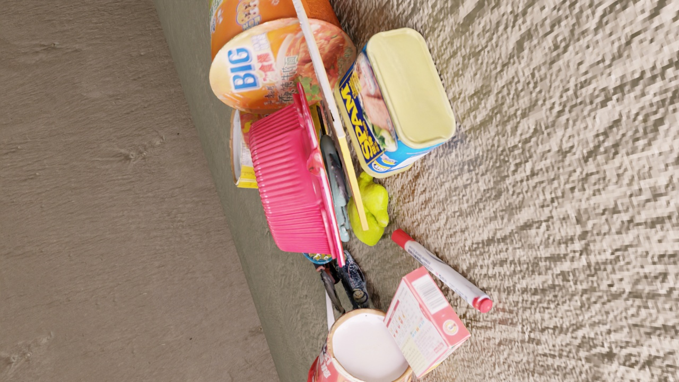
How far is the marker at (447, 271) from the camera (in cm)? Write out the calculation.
Edges: (393, 231), (490, 309)
True size parallel to the image plane: about 11.9 cm
Apparent size = sqrt((490 - 393)^2 + (309 - 231)^2) = 124 px
Focal length: about 490 px
Distance from the camera = focal length * true size / apparent size = 490 * 11.9 / 124 = 47.0 cm
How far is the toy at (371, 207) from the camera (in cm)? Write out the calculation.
Edges: (381, 184), (360, 240)
True size parallel to the image plane: about 7.0 cm
Apparent size = sqrt((381 - 360)^2 + (240 - 184)^2) = 60 px
Distance from the camera = focal length * true size / apparent size = 490 * 7.0 / 60 = 57.2 cm
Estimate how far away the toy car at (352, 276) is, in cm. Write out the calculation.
Edges: (343, 251), (368, 308)
True size parallel to the image plane: about 8.9 cm
Apparent size = sqrt((368 - 343)^2 + (308 - 251)^2) = 62 px
Distance from the camera = focal length * true size / apparent size = 490 * 8.9 / 62 = 70.3 cm
